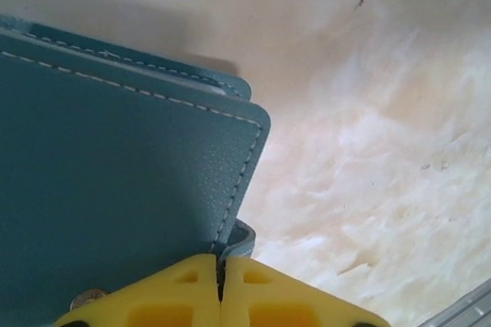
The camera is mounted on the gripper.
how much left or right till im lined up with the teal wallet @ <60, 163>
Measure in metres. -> 0.030 metres to the left
